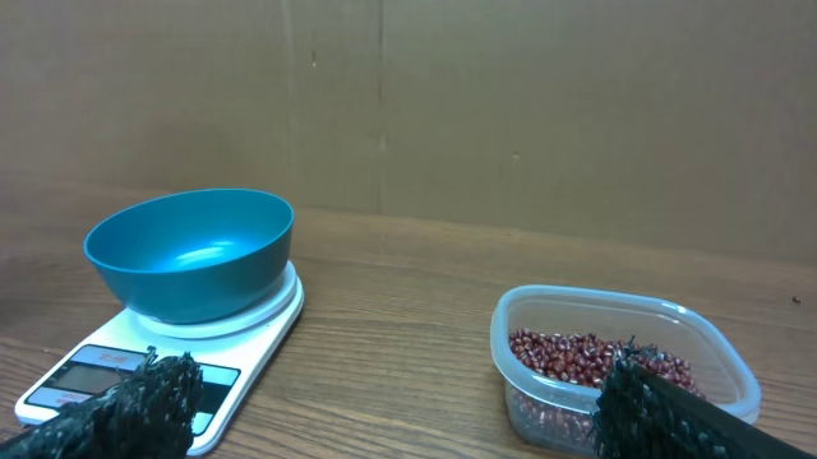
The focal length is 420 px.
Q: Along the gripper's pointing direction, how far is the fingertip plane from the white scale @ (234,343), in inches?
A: Estimated 7.8in.
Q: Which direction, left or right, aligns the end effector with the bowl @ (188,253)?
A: Looks like left.
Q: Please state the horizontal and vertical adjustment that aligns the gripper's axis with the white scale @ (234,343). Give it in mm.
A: In gripper coordinates, pointing the fingers straight at the white scale @ (234,343) calls for a shift of 142mm to the left and 158mm down.
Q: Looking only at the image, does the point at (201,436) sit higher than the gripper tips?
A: No.
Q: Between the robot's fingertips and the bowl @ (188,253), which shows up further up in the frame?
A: The bowl @ (188,253) is further up in the frame.
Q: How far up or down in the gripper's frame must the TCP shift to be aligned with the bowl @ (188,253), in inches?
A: The up/down move of the end effector in its own frame that lines it up with the bowl @ (188,253) is 5.1in down.
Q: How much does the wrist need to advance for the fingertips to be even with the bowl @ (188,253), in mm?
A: About 302mm.
